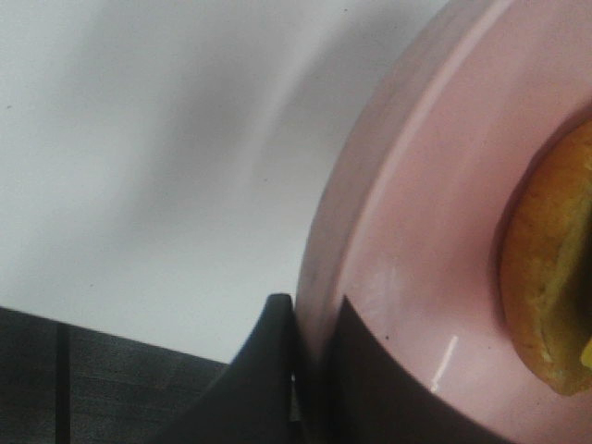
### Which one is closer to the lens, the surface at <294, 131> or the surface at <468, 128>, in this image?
the surface at <468, 128>

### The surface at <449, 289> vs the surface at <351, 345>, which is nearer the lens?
the surface at <351, 345>

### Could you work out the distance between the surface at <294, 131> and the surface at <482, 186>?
approx. 9.4 cm

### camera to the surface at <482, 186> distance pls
approx. 13.6 cm

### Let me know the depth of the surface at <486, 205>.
approx. 14.0 cm

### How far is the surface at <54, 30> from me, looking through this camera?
approx. 15.5 cm

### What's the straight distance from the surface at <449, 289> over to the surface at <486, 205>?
approx. 2.8 cm

